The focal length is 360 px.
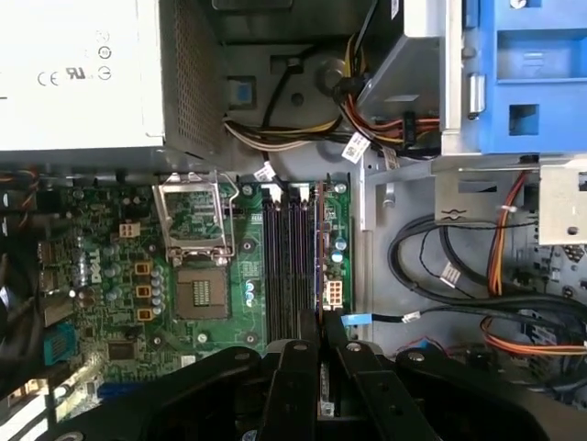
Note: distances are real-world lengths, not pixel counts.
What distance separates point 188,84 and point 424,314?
0.817 feet

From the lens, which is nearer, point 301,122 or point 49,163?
point 49,163

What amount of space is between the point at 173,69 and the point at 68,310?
0.230 metres

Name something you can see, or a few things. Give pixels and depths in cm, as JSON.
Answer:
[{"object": "processor socket", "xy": [197, 294], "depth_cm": 28.6}]

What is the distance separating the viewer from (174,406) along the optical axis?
8.7 centimetres

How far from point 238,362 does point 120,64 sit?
115 millimetres

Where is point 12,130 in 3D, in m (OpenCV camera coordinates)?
(-0.108, -0.036, 0.137)

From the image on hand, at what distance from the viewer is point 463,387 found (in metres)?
0.093

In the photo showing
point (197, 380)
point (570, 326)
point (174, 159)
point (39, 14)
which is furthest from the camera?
point (570, 326)

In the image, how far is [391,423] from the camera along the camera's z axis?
0.244 feet

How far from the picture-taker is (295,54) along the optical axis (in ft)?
0.919

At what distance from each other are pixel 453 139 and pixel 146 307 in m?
0.250

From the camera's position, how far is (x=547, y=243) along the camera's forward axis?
0.139m

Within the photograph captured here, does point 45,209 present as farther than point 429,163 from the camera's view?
Yes

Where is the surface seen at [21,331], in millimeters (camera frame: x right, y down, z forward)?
(-168, 66, 221)

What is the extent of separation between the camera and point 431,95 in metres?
0.214

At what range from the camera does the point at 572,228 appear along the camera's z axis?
5.44 inches

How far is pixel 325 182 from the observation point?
0.924 feet
